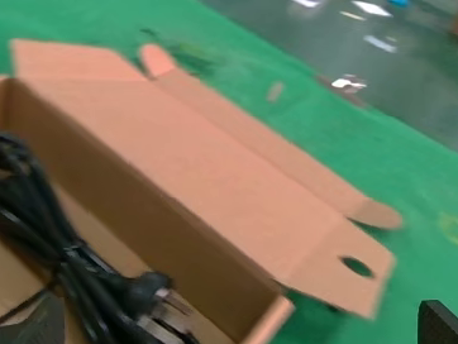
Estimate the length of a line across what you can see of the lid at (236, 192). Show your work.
Physical span ~ 32.2 cm
Endpoints: (32, 41), (379, 298)
Span in pixels = sqrt((379 - 32)**2 + (298 - 41)**2) = 432 px
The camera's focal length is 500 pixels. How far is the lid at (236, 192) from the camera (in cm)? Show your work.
Distance = focal length * physical span / span in pixels = 500 * 32.2 / 432 = 37.3 cm
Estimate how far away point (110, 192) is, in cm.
32.6
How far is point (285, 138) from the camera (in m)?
0.50
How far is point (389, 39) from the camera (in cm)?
336.6
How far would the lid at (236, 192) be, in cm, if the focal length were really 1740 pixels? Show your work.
Distance = focal length * physical span / span in pixels = 1740 * 32.2 / 432 = 129.7 cm
